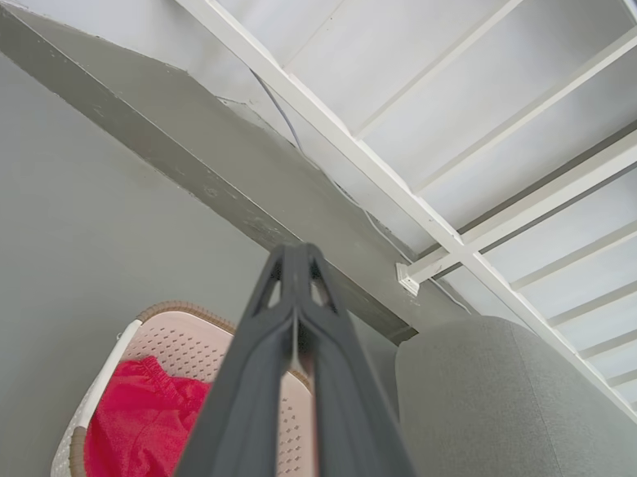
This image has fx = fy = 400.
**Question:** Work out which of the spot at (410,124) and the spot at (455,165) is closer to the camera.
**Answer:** the spot at (455,165)

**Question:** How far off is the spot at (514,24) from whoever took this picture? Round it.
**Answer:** approx. 0.89 m

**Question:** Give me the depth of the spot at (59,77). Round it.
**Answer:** approx. 0.63 m

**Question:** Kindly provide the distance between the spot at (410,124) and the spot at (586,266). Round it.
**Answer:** approx. 0.58 m

